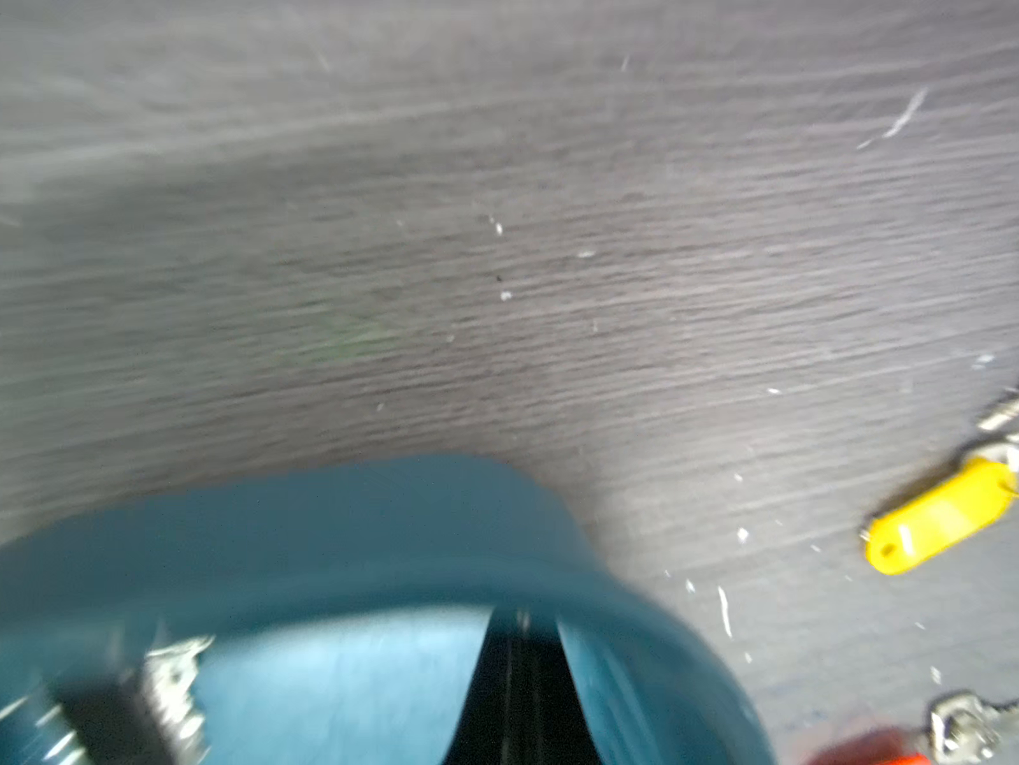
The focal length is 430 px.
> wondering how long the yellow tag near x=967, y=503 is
About 4.9 centimeters.
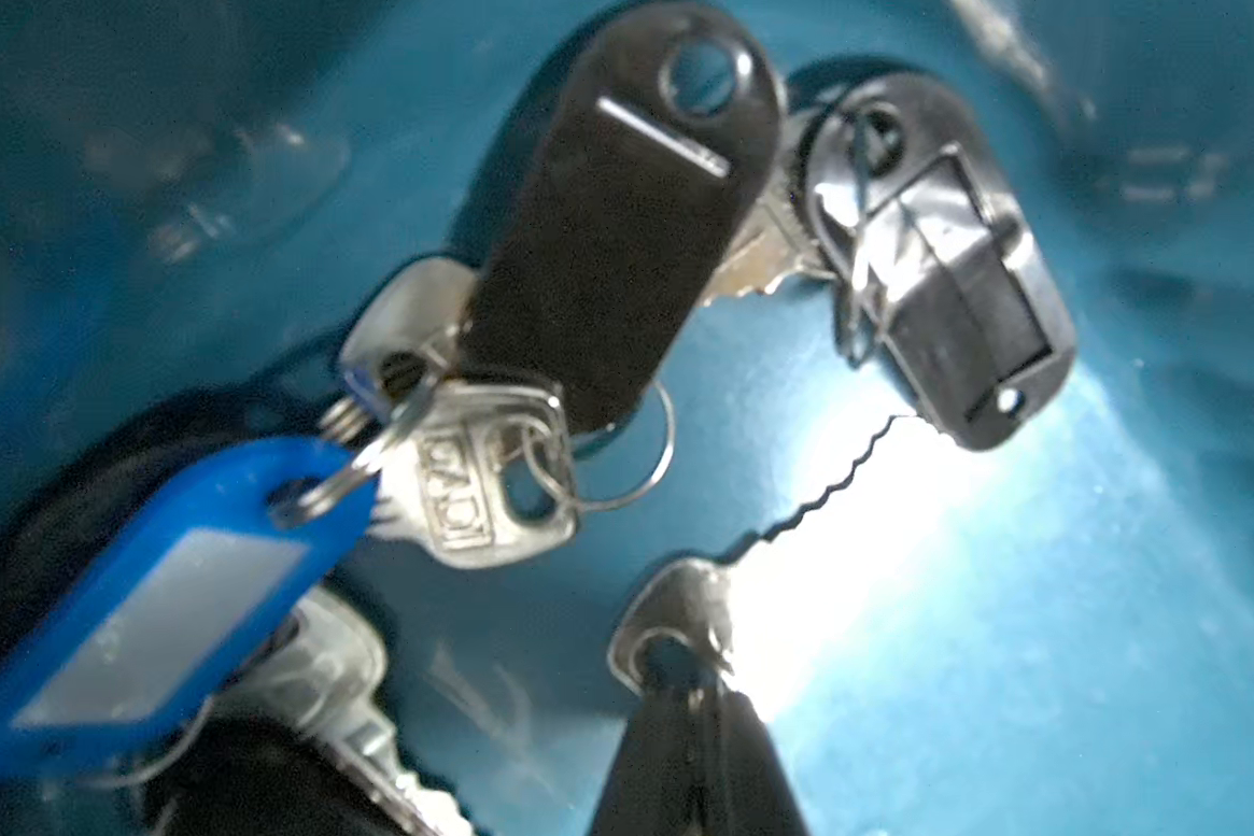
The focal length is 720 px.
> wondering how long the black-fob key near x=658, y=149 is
About 4.0 centimeters.
